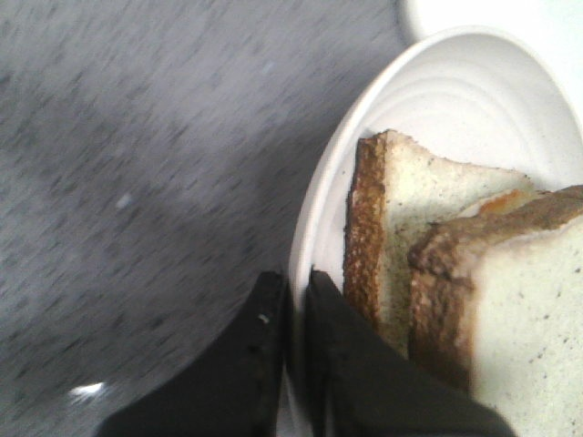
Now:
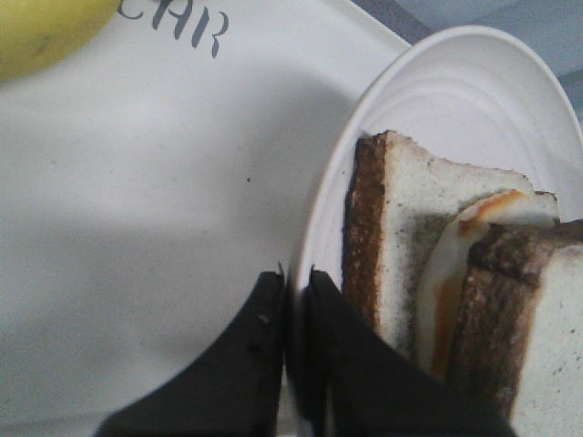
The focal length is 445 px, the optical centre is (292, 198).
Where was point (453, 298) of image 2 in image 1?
out of view
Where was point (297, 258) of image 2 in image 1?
moved
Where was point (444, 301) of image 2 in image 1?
out of view
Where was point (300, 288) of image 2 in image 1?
moved
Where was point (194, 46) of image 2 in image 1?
out of view
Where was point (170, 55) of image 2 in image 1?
out of view
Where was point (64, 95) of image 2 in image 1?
out of view
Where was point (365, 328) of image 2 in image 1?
on the gripper
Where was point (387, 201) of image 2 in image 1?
moved
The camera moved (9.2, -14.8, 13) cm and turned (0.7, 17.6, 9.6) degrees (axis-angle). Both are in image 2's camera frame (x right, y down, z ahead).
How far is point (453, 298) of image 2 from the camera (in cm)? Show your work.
Match in image 1: out of view, so can't triangulate
Depth ≈ 14.0 cm
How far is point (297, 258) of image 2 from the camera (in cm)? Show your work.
Match in image 1: it moved, so can't triangulate
Depth ≈ 11.4 cm
